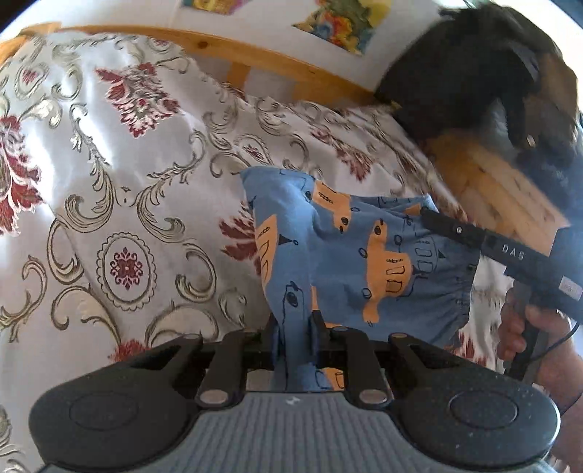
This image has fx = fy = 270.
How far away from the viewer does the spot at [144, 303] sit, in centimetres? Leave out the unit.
21.8
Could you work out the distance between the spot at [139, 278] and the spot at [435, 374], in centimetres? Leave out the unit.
25.1
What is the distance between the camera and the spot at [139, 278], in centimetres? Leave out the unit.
22.9
